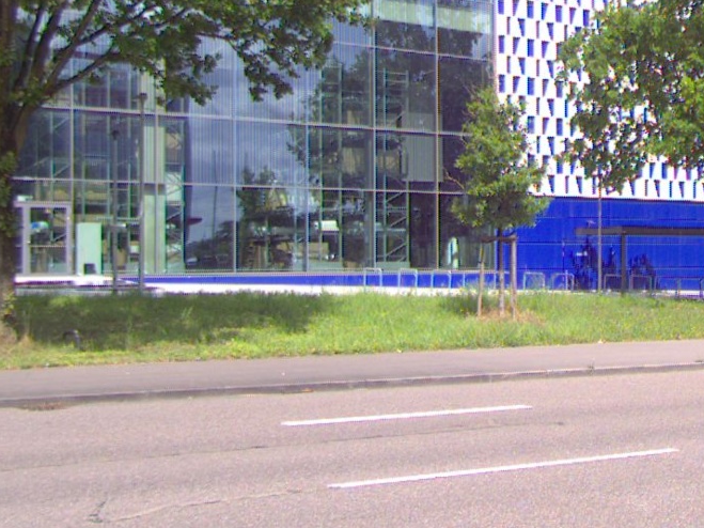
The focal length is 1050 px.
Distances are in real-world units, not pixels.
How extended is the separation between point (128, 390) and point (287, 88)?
8.24m

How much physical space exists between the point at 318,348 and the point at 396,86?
33412mm

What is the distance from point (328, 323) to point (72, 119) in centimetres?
1816

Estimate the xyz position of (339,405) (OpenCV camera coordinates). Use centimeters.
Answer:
(-12, 153, 1203)

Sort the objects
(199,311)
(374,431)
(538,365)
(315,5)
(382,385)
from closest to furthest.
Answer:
(374,431) < (382,385) < (538,365) < (315,5) < (199,311)

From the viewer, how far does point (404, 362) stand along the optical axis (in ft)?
52.6

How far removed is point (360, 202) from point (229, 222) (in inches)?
509

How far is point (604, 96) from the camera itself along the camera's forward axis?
3207 cm

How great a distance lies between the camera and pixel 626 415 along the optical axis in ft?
32.8

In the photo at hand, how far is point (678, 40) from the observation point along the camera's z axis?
109 feet

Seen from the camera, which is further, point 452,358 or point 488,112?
point 488,112

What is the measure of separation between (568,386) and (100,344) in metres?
8.57

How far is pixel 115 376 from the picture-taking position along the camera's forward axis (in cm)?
1443

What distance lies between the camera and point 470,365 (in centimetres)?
1578

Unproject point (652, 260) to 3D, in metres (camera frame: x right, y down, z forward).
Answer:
(13.32, -0.16, 45.27)

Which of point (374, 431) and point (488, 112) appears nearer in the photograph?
point (374, 431)

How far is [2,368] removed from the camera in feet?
51.1

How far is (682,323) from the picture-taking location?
71.1 ft

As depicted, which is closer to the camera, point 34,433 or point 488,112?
point 34,433

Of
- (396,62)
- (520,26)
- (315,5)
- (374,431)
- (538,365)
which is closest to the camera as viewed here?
(374,431)

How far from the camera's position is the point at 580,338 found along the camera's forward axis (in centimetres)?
1970

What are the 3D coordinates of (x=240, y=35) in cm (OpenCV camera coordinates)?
(-197, -405, 1982)

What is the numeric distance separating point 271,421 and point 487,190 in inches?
514
